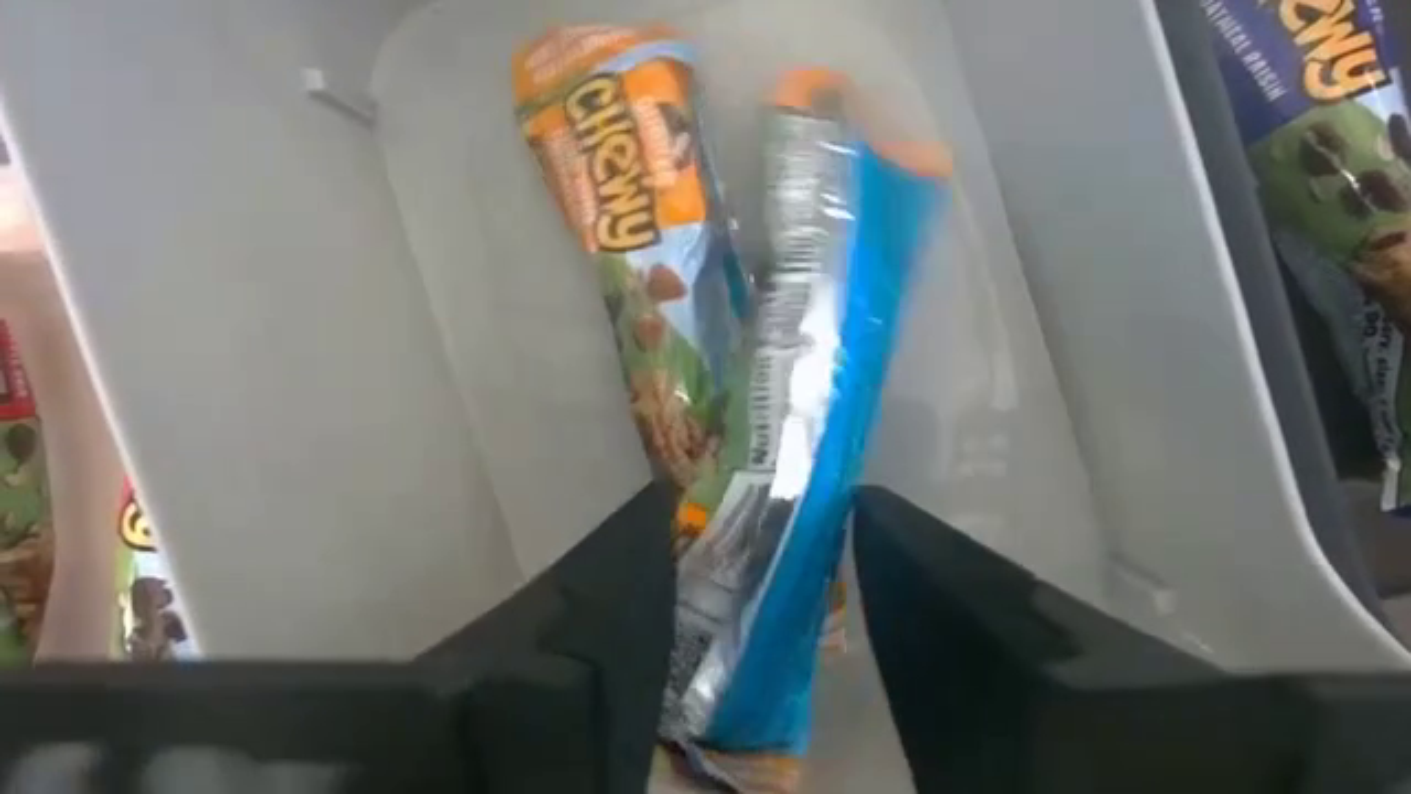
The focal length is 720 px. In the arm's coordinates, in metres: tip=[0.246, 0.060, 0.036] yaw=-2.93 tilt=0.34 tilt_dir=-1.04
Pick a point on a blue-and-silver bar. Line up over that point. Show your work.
Blue-and-silver bar: at (805, 420)
Spot straight below the gripper: (771, 519)
Error right in the image: about 0.005 m
Error up in the image: about 0.015 m
Image right, in the arm's axes = (cos(yaw), sin(yaw)) = (cos(-2.93), sin(-2.93)) = (-0.978, -0.210)
Image up, in the arm's axes = (-sin(yaw), cos(yaw)) = (0.210, -0.978)
Move = error right * image right + error up * image up = 0.005 * (-0.978, -0.210) + 0.015 * (0.210, -0.978) = (-0.002, -0.016) m
Goal = tip + move = (0.246, 0.060) + (-0.002, -0.016) = (0.244, 0.044) m
Distance to move = sqrt((-0.002)^2 + (-0.016)^2) = 0.016 m
Lined up before moving (within 0.02 m)? 0.016 < 0.02, so yes
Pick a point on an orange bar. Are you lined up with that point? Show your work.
Orange bar: at (629, 243)
Spot straight below the gripper: (771, 519)
Error right in the image: about -0.026 m
Error up in the image: about 0.045 m
Image right, in the arm's axes = (cos(yaw), sin(yaw)) = (cos(-2.93), sin(-2.93)) = (-0.978, -0.210)
Image up, in the arm's axes = (-sin(yaw), cos(yaw)) = (0.210, -0.978)
Move = error right * image right + error up * image up = -0.026 * (-0.978, -0.210) + 0.045 * (0.210, -0.978) = (0.035, -0.039) m
Goal = tip + move = (0.246, 0.060) + (0.035, -0.039) = (0.281, 0.021) m
Distance to move = sqrt(0.035^2 + (-0.039)^2) = 0.052 m
Lined up (within 0.02 m)? 0.052 >= 0.02, so no
